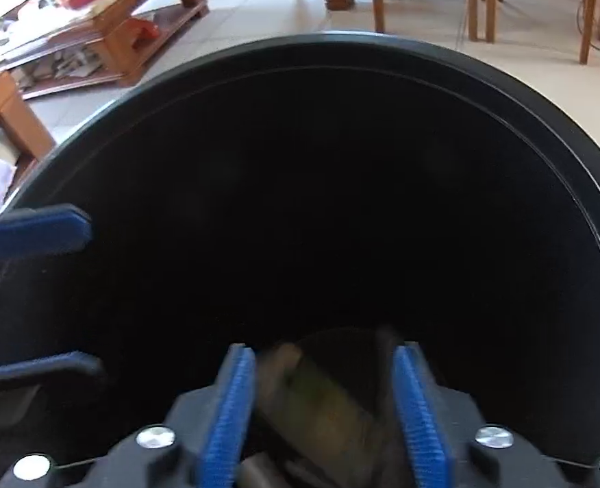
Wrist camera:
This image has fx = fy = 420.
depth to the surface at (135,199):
221 millimetres
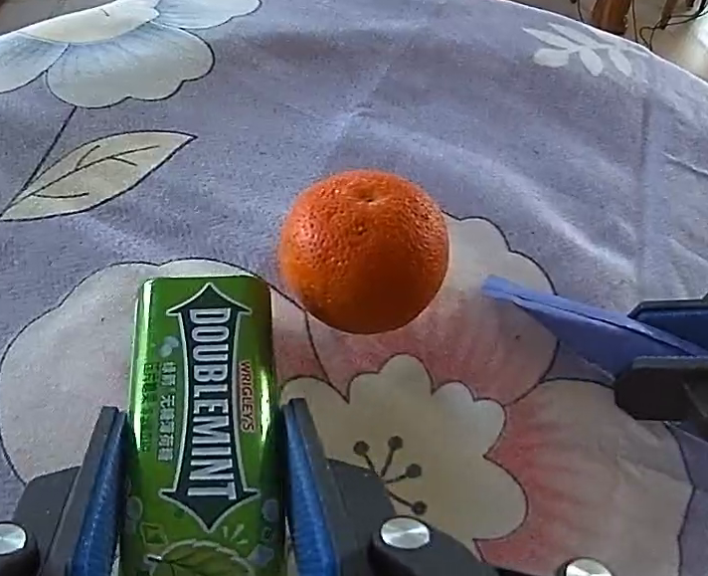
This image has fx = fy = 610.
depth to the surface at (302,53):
206 millimetres
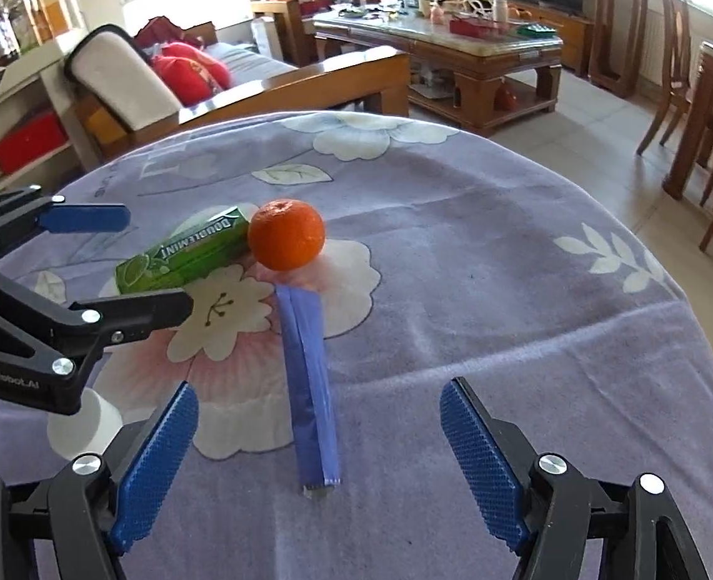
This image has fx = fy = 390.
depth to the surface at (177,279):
181 millimetres
